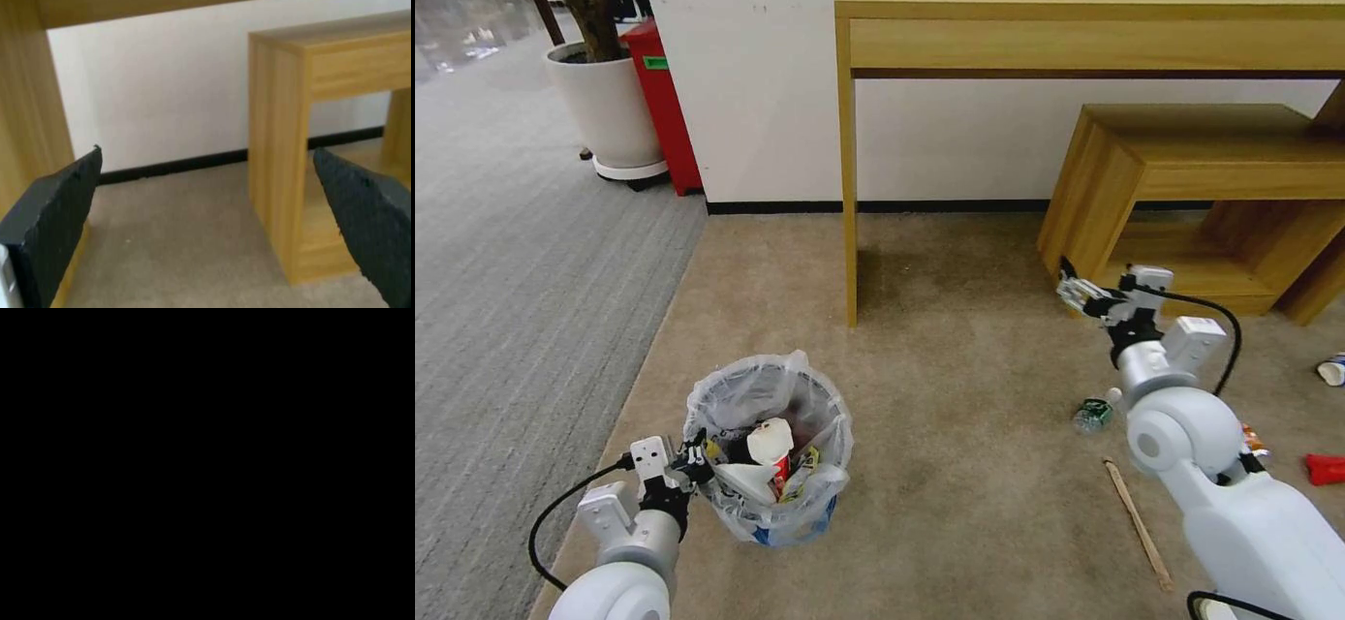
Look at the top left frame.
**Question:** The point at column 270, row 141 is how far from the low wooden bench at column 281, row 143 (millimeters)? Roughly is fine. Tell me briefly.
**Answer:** Close to 79 millimeters.

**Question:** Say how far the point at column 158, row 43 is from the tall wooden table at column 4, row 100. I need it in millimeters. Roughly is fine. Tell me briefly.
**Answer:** About 655 millimeters.

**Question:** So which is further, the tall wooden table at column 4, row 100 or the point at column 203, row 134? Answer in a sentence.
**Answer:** The point at column 203, row 134 is the more distant one.

